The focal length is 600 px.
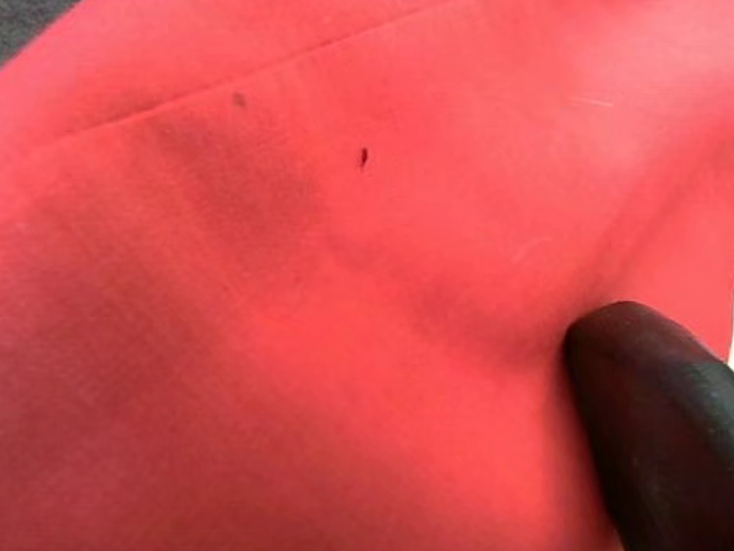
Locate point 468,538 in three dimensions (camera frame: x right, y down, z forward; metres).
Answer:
(0.012, 0.031, 0.069)

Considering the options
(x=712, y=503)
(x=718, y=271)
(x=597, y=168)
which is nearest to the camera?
(x=712, y=503)

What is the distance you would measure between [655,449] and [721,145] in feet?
0.237

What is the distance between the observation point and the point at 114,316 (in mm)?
56

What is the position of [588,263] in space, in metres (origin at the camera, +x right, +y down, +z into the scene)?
(0.034, -0.002, 0.090)

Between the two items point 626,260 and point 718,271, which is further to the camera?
point 718,271

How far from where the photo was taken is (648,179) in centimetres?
10.0

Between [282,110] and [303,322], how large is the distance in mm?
23

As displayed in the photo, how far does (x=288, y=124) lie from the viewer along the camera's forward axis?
66 millimetres

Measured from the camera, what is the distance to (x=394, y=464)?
6.6 centimetres

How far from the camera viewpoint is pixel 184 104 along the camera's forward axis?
0.199ft

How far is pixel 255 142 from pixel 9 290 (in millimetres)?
28

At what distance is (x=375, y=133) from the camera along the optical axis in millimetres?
74

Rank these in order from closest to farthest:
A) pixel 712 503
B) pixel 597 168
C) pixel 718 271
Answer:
1. pixel 712 503
2. pixel 597 168
3. pixel 718 271

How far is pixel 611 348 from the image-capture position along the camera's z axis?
0.272ft

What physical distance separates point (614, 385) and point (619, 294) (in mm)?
21

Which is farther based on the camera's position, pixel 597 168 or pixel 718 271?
pixel 718 271

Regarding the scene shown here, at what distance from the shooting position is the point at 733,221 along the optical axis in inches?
4.85

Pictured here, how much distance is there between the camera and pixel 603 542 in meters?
0.082

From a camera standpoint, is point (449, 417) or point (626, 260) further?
point (626, 260)

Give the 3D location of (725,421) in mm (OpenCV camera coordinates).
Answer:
(39, 16, 65)

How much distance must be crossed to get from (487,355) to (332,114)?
37 millimetres
